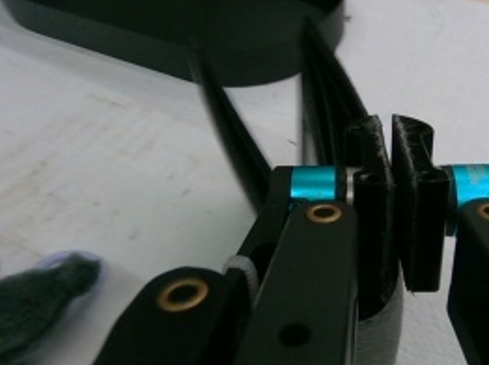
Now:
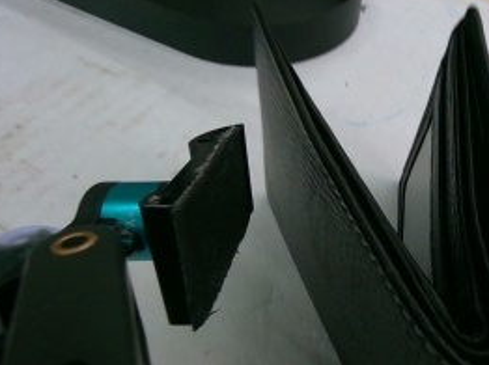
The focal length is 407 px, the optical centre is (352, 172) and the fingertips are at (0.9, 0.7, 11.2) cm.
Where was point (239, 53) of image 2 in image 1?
[236, 75]
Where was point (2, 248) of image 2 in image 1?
[42, 272]
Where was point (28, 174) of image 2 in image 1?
[56, 205]
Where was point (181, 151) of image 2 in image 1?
[189, 172]
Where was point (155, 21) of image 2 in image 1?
[156, 53]
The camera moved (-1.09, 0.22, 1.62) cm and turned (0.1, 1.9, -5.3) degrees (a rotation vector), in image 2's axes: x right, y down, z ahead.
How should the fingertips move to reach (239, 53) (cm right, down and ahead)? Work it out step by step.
In image 1: (236, 75)
Lens distortion: small
Corrected for the turn = (236, 75) rotated by (-0.1, -1.9, 5.3) degrees = (231, 64)
Shift in y = 64 − 53 = 11 px
Pixels from centre = 64 − 172 = -108 px
Depth = (focal length × move down − pixels from centre × move ahead) ÷ shift = (407 × 0.22 − (-108) × 1.62) ÷ 11 = (89.54 − (-174.96)) ÷ 11 = 264.5 ÷ 11 = 24.0 cm
Right of the camera = (x − centre x) × depth ÷ focal length = (239 − 352) × 24.0 ÷ 407 = -6.7 cm
Down from the camera = (y − centre y) × depth ÷ focal length = (53 − 172) × 24.0 ÷ 407 = -7.0 cm
Offset = (right, down, depth) − fingertips = (-6.7, -7.0, 24.0) − (0.9, 0.7, 11.2) = (-7.6, -7.7, 12.8) cm
If I closed now, would that point be between the fingertips? no
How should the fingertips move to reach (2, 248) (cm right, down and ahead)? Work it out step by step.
In image 1: (42, 272)
Lens distortion: small, but the point shifts too little to triangulate reliably
Depth ≈ 11.8 cm
Right of the camera = (x − centre x) × depth ÷ focal length = (2 − 352) × 11.8 ÷ 407 = -10.1 cm
Down from the camera = (y − centre y) × depth ÷ focal length = (248 − 172) × 11.8 ÷ 407 = 2.2 cm
Offset = (right, down, depth) − fingertips = (-10.1, 2.2, 11.8) − (0.9, 0.7, 11.2) = (-11.0, 1.5, 0.6) cm
If I closed now, would that point be between the fingertips? no
